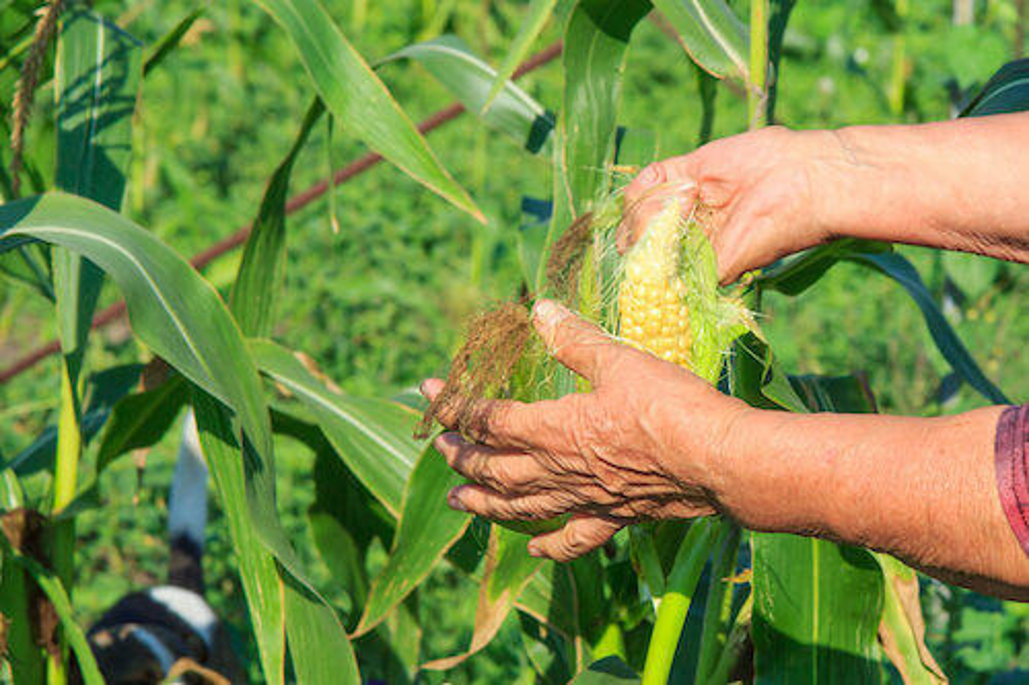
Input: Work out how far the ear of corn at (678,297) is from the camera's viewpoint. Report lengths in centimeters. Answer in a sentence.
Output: The camera depth at the ear of corn at (678,297) is 81.0 cm.
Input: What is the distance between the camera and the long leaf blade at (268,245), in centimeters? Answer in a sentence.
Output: The distance between the lens and the long leaf blade at (268,245) is 110.8 cm.
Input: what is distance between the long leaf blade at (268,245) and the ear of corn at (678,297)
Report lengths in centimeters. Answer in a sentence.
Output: The real-world distance between the long leaf blade at (268,245) and the ear of corn at (678,297) is approximately 39.7 cm.
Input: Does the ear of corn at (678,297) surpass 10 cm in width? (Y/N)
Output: N
